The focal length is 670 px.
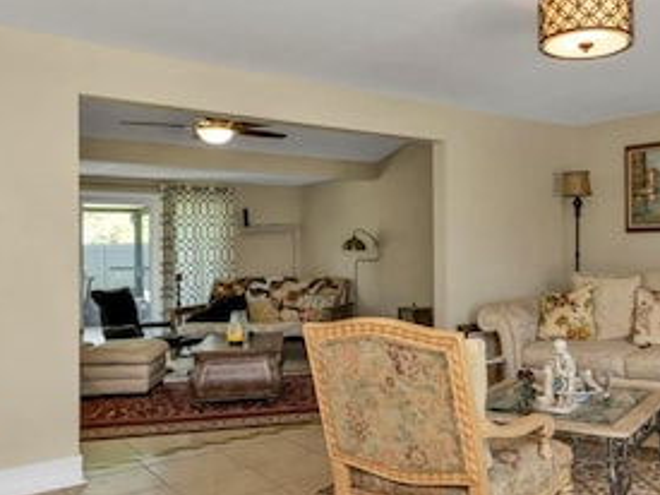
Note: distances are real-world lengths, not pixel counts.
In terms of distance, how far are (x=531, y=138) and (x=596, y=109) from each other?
2.26 ft

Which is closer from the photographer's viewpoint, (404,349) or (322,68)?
(404,349)

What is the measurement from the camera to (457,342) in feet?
6.63

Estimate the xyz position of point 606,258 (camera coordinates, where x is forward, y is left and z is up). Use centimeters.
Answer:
(573, -255, -10)

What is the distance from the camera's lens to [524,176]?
572 centimetres

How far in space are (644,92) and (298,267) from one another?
6.32 metres

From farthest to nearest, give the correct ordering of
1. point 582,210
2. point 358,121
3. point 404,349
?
point 582,210 > point 358,121 > point 404,349

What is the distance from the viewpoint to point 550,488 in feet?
7.80

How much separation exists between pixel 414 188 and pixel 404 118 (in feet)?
8.75

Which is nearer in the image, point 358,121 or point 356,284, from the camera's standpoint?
point 358,121

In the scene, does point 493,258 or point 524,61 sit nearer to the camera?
point 524,61

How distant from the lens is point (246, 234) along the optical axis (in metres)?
10.1

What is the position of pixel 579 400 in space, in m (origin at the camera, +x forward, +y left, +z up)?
(3.08, -1.23, -0.75)

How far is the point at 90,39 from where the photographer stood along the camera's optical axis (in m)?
3.94

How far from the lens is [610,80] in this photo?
169 inches

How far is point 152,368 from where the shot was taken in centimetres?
606

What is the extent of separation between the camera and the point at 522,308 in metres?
5.06

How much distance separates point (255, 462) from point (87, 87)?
2.29 metres

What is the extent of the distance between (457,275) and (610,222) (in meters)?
1.62

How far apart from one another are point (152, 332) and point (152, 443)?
16.6ft

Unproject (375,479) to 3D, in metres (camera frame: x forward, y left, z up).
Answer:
(2.41, -0.18, -0.83)

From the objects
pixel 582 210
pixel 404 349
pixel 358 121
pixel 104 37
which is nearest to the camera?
pixel 404 349

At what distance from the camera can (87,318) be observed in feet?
31.4
